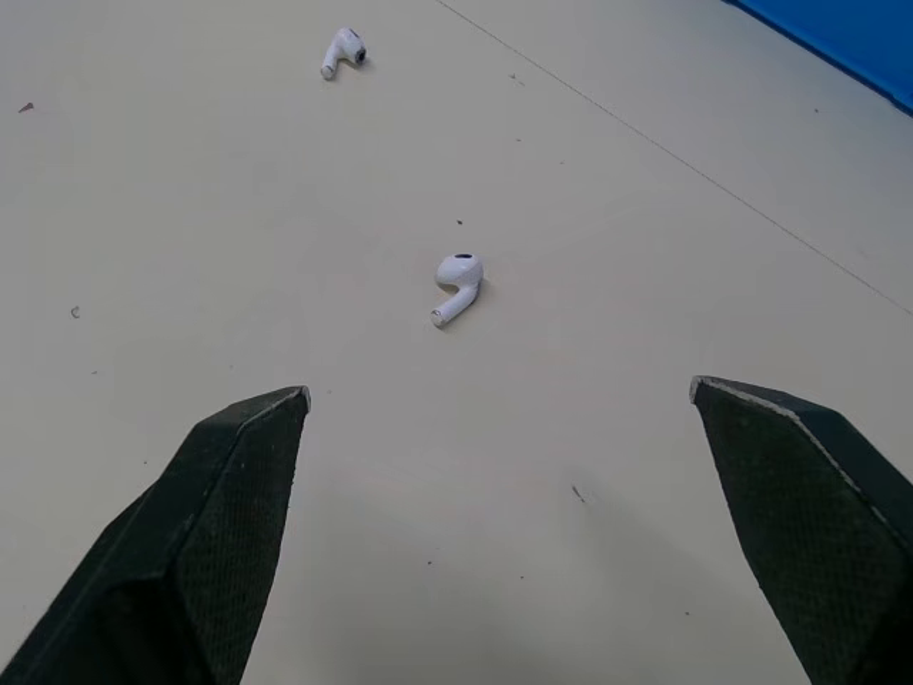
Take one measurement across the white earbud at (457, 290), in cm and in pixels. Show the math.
Real size ≈ 2.3 cm
Edges: (454, 316), (462, 254)
Apparent size = √((462 - 454)² + (316 - 254)²) = 63 px
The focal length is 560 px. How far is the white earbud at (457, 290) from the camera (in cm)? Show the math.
Depth = focal length × real size / apparent size = 560 × 2.3 / 63 = 20.4 cm
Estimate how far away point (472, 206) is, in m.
0.238
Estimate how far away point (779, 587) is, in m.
0.076
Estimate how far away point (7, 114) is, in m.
0.210
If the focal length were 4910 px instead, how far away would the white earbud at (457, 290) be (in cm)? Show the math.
Depth = focal length × real size / apparent size = 4910 × 2.3 / 63 = 179.3 cm
